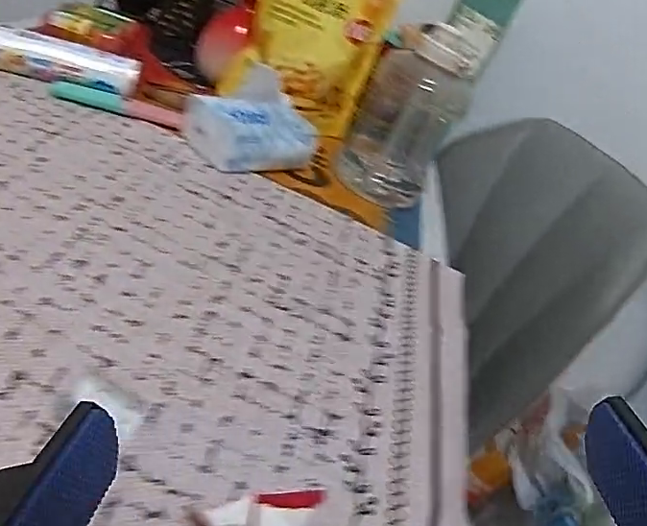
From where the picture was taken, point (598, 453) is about 10.3 cm away.
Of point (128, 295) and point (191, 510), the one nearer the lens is point (191, 510).
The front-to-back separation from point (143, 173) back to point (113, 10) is 37.0 cm.
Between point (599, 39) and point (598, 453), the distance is 104.9 cm.
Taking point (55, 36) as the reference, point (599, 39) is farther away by 32.3 cm.
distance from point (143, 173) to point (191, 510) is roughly 34.8 cm
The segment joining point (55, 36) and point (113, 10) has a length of 34.2 cm.
